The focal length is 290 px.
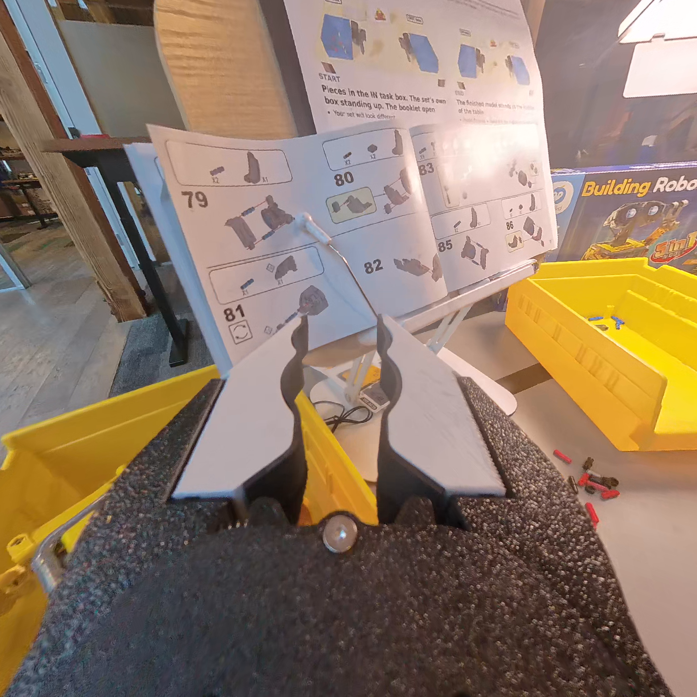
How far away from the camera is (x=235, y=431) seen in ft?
0.250

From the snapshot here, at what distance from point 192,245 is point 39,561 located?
0.165m

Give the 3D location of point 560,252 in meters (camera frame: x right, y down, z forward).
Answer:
(0.345, -0.156, 0.476)

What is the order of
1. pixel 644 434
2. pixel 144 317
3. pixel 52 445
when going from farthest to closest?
pixel 144 317, pixel 644 434, pixel 52 445

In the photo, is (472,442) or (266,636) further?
(472,442)

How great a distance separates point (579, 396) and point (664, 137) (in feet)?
1.356

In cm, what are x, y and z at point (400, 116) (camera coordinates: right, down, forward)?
(3.9, -17.5, 22.1)

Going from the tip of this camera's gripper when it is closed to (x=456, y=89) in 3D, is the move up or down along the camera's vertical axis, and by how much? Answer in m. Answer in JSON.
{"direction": "up", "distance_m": 0.203}

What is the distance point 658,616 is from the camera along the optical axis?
0.198 meters

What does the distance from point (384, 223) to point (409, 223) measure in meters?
0.019

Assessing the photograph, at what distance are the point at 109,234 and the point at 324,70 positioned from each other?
236.4 cm

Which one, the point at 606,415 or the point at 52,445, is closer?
the point at 52,445

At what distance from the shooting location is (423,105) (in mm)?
230

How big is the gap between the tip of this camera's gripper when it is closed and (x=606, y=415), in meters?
0.326

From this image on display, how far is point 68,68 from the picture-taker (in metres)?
2.253

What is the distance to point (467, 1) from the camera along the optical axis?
251mm

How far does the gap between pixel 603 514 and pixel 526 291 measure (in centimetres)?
29.1

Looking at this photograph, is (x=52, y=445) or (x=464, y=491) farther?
(x=52, y=445)

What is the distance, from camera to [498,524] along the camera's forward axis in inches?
2.26

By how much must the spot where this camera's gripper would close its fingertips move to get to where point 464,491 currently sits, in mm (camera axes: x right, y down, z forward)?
(25, 45, -90)

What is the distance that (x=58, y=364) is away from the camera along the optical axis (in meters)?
1.682

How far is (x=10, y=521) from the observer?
19.6 cm

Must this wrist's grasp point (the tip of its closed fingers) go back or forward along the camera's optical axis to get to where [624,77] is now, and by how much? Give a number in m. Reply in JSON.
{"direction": "forward", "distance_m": 0.257}

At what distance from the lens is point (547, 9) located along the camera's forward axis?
38.8 cm

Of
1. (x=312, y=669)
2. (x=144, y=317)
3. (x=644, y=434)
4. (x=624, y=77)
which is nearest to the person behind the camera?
(x=312, y=669)

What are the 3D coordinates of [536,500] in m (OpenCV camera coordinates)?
(0.039, 0.032, 0.061)

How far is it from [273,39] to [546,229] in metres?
0.297
